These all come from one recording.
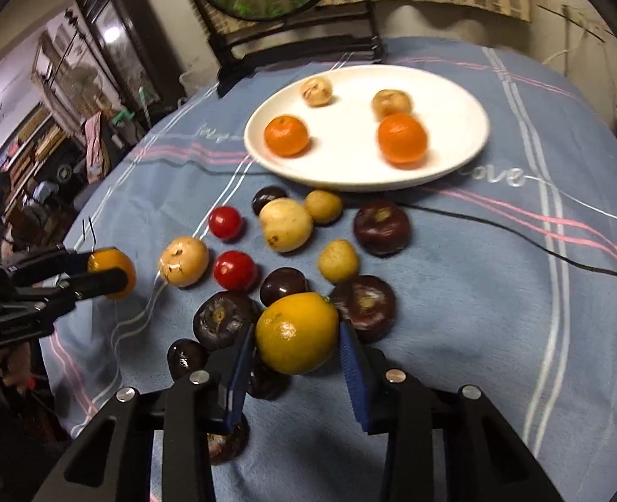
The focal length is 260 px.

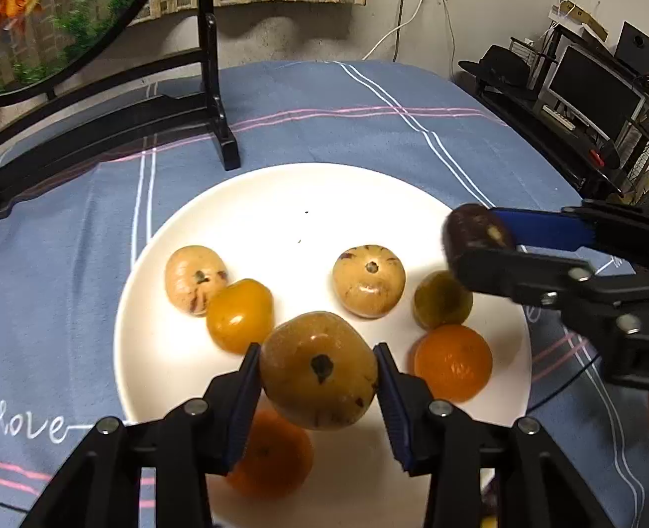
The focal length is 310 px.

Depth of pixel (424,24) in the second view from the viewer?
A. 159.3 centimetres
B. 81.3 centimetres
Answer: B.
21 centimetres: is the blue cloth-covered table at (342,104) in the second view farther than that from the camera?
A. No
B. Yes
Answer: B.
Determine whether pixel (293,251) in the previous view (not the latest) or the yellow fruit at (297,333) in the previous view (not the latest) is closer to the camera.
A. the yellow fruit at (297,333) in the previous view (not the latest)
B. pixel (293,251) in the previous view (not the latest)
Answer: A.
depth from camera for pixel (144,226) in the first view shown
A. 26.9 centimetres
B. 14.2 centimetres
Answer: A.
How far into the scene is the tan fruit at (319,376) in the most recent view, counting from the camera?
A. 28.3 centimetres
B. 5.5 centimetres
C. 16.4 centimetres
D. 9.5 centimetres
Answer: D.
